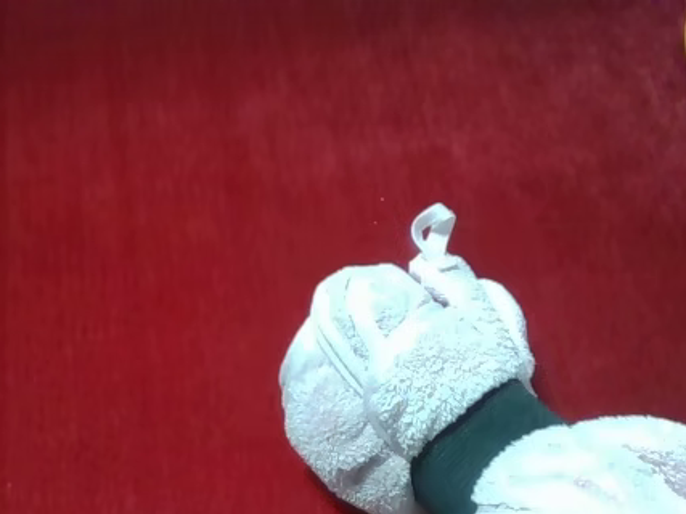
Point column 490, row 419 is seven centimetres above the table.
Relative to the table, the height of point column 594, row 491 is eight centimetres.
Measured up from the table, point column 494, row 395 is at seven centimetres.
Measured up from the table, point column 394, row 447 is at five centimetres.
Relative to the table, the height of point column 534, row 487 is eight centimetres.
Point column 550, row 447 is eight centimetres above the table.
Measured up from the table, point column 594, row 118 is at zero centimetres.
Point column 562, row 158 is zero centimetres above the table.
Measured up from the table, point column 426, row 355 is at eight centimetres.
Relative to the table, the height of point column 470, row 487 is six centimetres.
